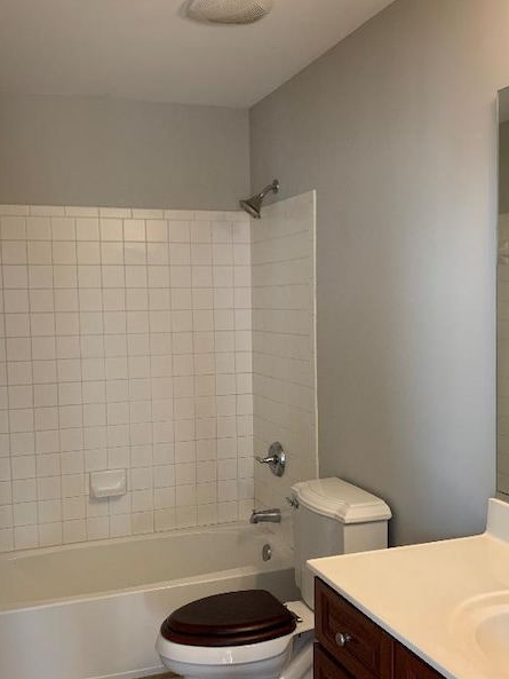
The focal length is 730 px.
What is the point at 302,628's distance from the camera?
2.51m

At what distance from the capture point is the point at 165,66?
2.98m

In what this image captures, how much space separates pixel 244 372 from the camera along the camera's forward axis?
374cm

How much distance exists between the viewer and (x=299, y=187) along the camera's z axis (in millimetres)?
3113

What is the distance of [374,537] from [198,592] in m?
0.97

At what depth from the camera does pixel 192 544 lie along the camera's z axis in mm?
3563

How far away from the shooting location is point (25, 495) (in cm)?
338

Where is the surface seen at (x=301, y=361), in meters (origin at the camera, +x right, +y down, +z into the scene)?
(0.20, 0.09, 3.14)

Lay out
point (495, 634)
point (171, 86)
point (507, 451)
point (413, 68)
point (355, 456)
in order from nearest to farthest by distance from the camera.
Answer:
point (495, 634)
point (507, 451)
point (413, 68)
point (355, 456)
point (171, 86)

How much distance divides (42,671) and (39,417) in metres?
1.10

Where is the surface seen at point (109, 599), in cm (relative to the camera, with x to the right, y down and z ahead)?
(-59, 105, 293)

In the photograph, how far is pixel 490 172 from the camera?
1949 mm

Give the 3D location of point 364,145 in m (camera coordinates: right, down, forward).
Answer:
(0.39, -0.68, 2.57)

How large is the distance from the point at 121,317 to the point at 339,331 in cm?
120

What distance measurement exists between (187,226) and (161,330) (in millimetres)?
530

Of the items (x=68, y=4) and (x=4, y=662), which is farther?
(x=4, y=662)

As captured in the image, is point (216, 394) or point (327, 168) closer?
point (327, 168)

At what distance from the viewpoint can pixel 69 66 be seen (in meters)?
2.95

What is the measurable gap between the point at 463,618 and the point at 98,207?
2.60 metres

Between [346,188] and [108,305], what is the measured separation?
4.45 ft

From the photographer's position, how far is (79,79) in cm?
311

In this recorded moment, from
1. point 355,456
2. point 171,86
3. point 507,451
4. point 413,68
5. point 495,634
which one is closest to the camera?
point 495,634

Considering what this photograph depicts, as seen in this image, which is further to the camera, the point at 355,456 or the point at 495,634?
the point at 355,456
